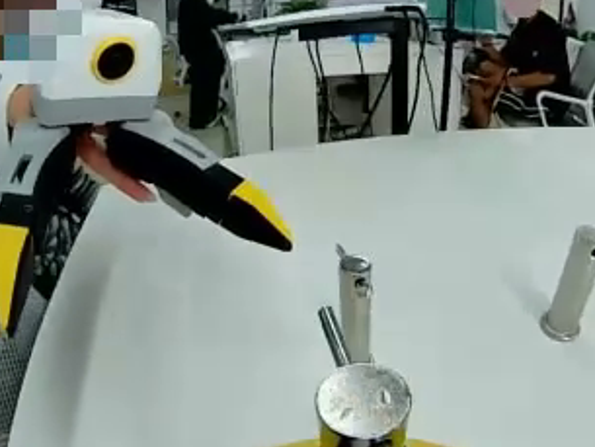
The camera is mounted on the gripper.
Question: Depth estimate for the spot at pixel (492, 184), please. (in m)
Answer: 0.381 m.

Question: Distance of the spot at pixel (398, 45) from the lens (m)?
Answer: 0.723 m.

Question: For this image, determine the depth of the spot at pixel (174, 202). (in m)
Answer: 0.261 m.

